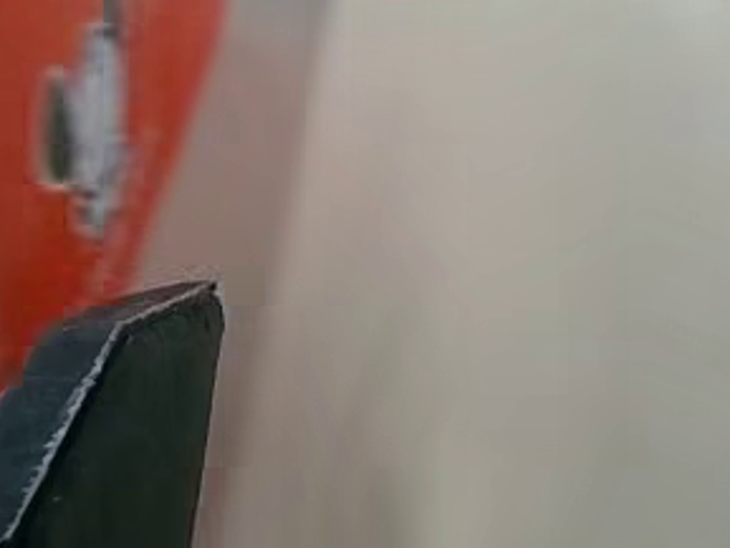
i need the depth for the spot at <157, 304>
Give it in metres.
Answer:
around 0.088 meters
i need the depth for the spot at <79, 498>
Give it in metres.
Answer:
around 0.067 meters
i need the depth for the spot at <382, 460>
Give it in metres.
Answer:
around 0.161 meters
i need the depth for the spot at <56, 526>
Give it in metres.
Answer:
around 0.064 meters
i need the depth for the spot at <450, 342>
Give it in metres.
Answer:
around 0.179 meters
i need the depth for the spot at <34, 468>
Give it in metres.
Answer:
around 0.065 meters
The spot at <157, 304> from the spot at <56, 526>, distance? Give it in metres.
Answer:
around 0.027 meters
